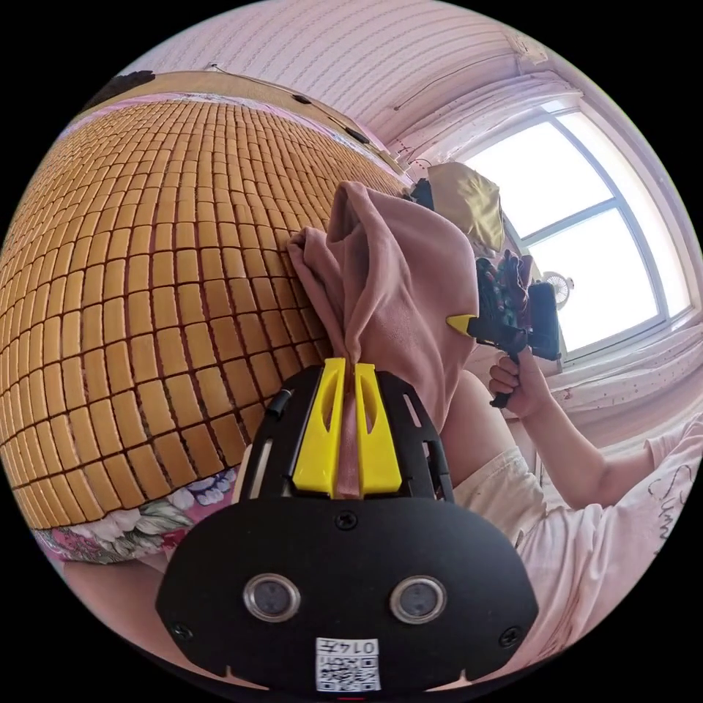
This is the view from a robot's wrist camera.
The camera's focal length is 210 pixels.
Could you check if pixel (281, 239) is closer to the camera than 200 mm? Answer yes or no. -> No
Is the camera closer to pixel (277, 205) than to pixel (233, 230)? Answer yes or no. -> No
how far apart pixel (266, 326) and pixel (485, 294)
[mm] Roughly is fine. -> 868 mm
